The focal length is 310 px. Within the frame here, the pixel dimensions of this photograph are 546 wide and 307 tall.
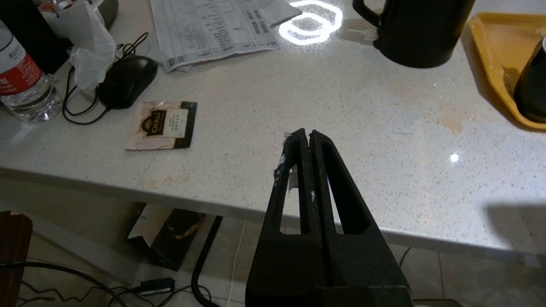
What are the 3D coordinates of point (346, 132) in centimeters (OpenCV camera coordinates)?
(10.6, -3.0, 43.5)

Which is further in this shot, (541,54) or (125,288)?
(125,288)

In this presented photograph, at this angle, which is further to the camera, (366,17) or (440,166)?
(366,17)

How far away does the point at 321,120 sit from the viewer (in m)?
0.450

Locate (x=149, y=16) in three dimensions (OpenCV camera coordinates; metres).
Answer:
(-0.245, -0.274, 0.614)

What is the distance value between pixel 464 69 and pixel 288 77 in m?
0.301

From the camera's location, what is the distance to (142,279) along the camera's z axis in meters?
1.138

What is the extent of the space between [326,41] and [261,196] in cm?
34.2

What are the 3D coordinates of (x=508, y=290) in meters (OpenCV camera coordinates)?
(0.836, 0.485, 1.049)

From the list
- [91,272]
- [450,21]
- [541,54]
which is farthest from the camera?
[91,272]

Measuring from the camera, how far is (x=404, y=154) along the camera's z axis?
0.410m

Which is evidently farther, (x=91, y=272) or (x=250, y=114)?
(x=91, y=272)

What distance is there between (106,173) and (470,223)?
45.8cm

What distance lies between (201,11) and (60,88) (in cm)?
29.7

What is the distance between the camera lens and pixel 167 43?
0.552 metres

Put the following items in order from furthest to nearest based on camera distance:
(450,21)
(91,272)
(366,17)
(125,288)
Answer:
1. (125,288)
2. (91,272)
3. (366,17)
4. (450,21)

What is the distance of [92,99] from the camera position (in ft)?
1.586

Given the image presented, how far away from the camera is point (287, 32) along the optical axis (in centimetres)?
58.3

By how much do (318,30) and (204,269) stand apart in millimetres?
948

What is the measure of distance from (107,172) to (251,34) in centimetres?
34.4

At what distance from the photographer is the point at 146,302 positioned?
3.571ft

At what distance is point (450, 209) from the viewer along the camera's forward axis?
36.1 cm

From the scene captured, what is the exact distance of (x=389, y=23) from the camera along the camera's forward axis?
0.495 meters
